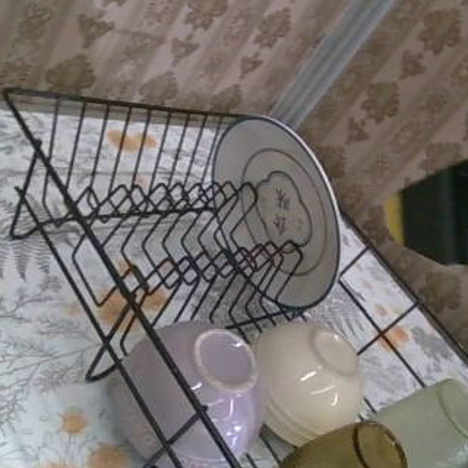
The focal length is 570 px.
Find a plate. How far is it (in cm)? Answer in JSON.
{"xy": [293, 206], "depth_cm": 56.3}
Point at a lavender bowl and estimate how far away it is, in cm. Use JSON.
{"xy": [214, 359], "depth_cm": 39.3}
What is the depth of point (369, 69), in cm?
91.8
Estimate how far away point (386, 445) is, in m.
0.408
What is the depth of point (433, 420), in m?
0.427
